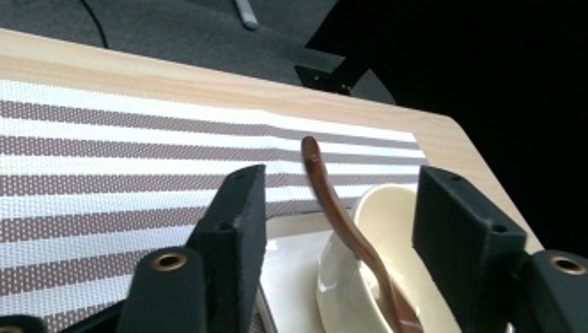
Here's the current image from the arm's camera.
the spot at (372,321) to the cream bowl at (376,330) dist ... 0.4 cm
